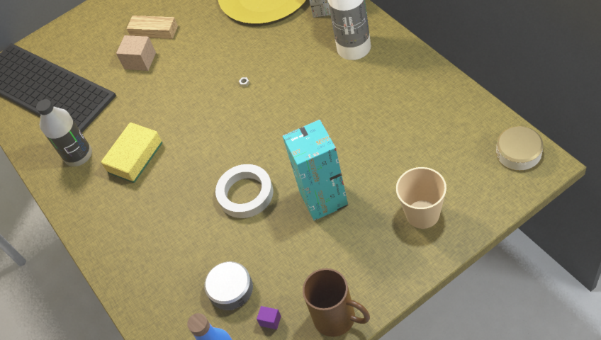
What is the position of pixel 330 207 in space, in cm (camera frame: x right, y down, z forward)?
(5.7, 7.2, 146.1)

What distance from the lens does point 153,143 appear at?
161.2 centimetres

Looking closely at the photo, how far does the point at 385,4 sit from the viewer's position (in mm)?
2083

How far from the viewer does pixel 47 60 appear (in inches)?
72.76

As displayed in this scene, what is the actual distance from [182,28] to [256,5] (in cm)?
18.6

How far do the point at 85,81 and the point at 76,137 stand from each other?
221mm

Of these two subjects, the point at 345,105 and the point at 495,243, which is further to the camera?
the point at 345,105

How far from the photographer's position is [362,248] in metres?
1.423

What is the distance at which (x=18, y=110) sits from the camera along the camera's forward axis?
1771 mm

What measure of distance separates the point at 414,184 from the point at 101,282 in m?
0.626

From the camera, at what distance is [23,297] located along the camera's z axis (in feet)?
7.767

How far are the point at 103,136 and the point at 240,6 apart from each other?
0.454 meters

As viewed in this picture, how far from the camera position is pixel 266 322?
4.411 feet

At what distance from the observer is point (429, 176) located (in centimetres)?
139.7

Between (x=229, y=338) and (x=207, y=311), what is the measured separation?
198 millimetres

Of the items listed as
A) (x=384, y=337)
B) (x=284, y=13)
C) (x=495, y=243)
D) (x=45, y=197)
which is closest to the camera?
(x=495, y=243)

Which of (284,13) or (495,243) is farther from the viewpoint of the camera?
(284,13)

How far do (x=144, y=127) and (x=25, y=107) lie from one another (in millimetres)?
331

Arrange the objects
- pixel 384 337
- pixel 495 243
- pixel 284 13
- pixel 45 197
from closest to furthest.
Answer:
pixel 495 243, pixel 45 197, pixel 284 13, pixel 384 337

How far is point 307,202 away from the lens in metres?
1.438

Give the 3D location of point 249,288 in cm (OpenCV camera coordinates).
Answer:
(-9.2, 21.5, 139.0)

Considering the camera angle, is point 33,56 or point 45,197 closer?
point 45,197

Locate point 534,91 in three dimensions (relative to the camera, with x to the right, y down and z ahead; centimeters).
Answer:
(52.6, -17.8, 172.5)
